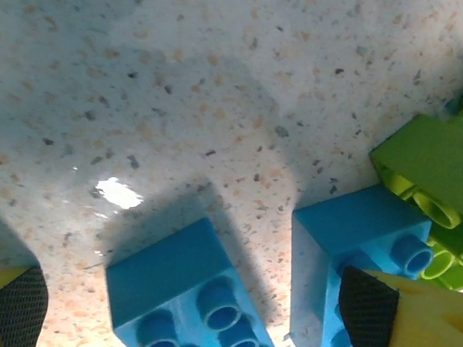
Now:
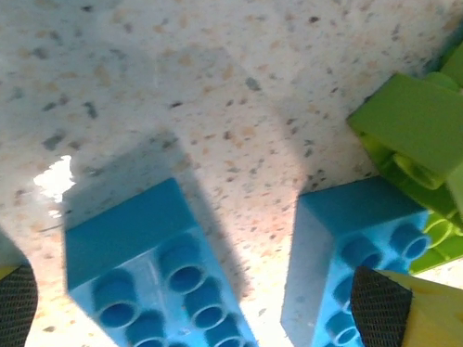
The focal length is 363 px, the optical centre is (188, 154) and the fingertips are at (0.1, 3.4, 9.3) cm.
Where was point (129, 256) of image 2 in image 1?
[170, 296]
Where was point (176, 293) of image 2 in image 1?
[213, 330]
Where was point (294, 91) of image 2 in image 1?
[320, 135]
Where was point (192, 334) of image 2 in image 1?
out of view
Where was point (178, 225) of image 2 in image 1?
[214, 267]
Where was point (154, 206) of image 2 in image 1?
[190, 246]
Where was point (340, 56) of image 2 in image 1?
[364, 101]
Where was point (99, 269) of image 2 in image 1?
[143, 308]
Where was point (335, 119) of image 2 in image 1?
[359, 158]
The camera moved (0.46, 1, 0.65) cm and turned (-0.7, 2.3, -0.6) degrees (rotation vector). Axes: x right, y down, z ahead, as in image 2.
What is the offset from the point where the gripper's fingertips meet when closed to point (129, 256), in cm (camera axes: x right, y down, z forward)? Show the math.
Match in image 1: (170, 296)
Lens distortion: small
With the camera's turn undone = (170, 296) rotated by (0.7, -2.3, 0.6) degrees = (154, 291)
Parallax in y = 291 - 256 = 35 px
Pixels from centre = 291 - 154 = 137 px
Depth = (focal length * move down - pixels from centre * move ahead) / parallax = (363 * 1 - 137 * 0.65) / 35 = (363 - 89.05) / 35 = 273.95 / 35 = 7.8 cm
Right of the camera = (x - centre x) * depth / focal length = (129 - 188) * 7.8 / 363 = -1.3 cm
Down from the camera = (y - centre y) * depth / focal length = (256 - 154) * 7.8 / 363 = 2.2 cm
Offset = (right, down, depth) - fingertips = (-1.3, 2.2, 7.8) - (0.1, 3.4, 9.3) = (-1.4, -1.2, -1.5) cm
If I closed now, would that point be between the fingertips? maybe
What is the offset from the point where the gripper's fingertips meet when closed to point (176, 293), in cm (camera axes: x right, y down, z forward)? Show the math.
Match in image 1: (213, 330)
Lens distortion: small
With the camera's turn undone = (213, 330) rotated by (0.7, -2.3, 0.6) degrees = (196, 324)
Parallax in y = 324 - 293 = 31 px
Pixels from centre = 324 - 154 = 170 px
Depth = (focal length * move down - pixels from centre * move ahead) / parallax = (363 * 1 - 170 * 0.65) / 31 = (363 - 110.5) / 31 = 252.5 / 31 = 8.1 cm
Right of the camera = (x - centre x) * depth / focal length = (176 - 188) * 8.1 / 363 = -0.3 cm
Down from the camera = (y - centre y) * depth / focal length = (293 - 154) * 8.1 / 363 = 3.1 cm
Offset = (right, down, depth) - fingertips = (-0.3, 3.1, 8.1) - (0.1, 3.4, 9.3) = (-0.4, -0.3, -1.2) cm
If I closed now, would that point be between the fingertips? yes
